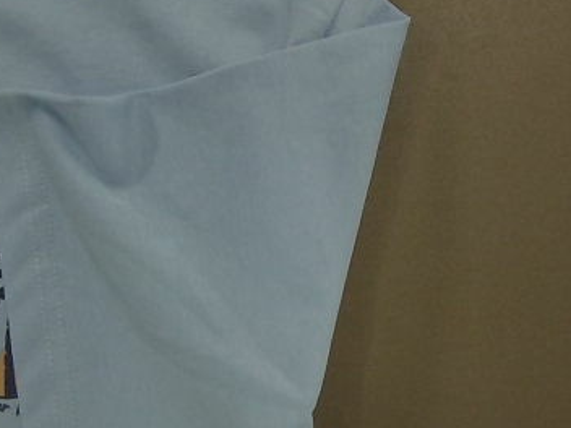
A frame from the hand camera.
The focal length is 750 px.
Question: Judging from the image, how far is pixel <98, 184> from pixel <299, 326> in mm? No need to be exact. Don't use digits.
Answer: ninety-eight millimetres

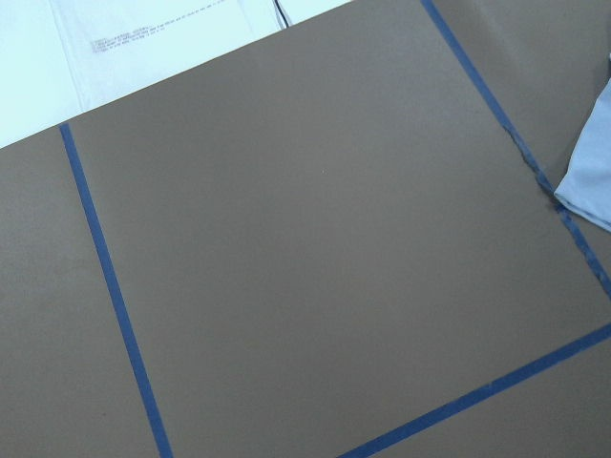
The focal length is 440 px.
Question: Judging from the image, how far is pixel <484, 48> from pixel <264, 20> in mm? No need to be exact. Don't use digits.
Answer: three hundred ten millimetres

